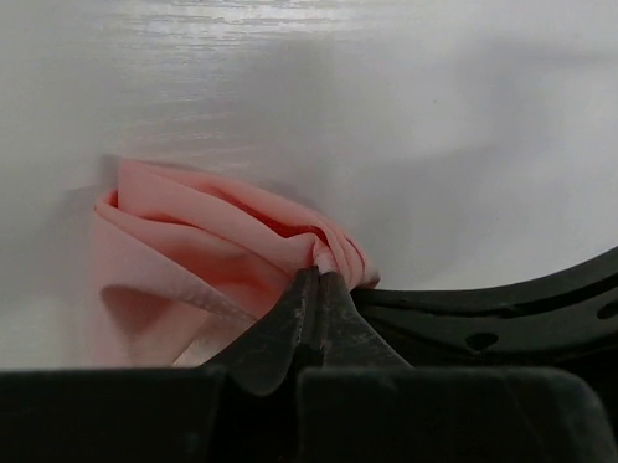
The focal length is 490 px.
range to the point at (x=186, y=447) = 3.3 cm
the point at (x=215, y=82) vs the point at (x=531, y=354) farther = the point at (x=215, y=82)
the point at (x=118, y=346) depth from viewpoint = 15.6 cm
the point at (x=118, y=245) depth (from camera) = 14.3 cm
